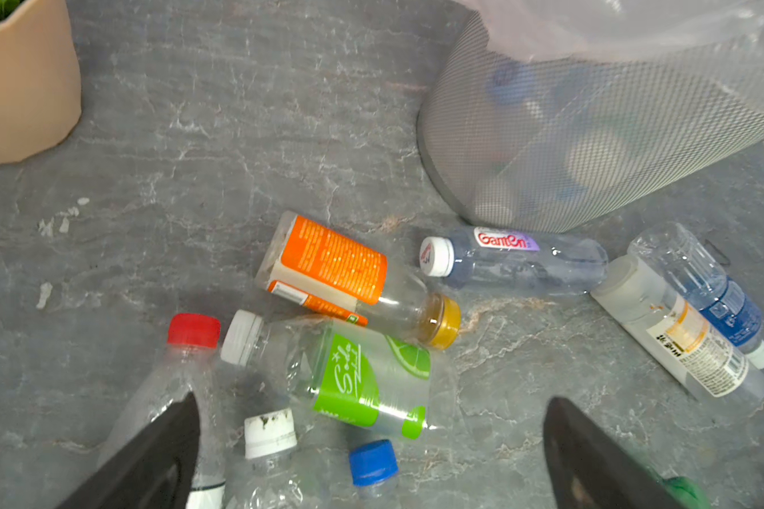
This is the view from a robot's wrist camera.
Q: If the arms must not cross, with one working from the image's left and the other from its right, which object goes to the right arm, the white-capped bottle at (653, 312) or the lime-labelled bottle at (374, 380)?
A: the white-capped bottle
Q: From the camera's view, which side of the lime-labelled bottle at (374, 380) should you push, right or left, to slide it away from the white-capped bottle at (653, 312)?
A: right
